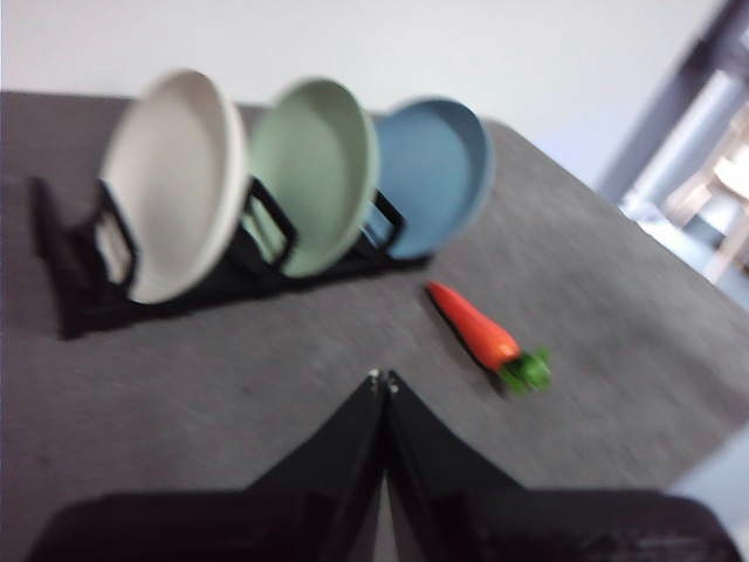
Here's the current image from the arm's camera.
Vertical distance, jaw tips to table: 274 mm
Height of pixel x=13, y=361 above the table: 0 mm
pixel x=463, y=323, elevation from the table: 21 mm
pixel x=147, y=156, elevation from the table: 89 mm
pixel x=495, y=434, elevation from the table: 0 mm
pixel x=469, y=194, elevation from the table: 121 mm
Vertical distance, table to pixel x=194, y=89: 172 mm
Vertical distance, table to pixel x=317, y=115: 145 mm
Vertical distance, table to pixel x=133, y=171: 73 mm
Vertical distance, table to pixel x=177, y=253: 63 mm
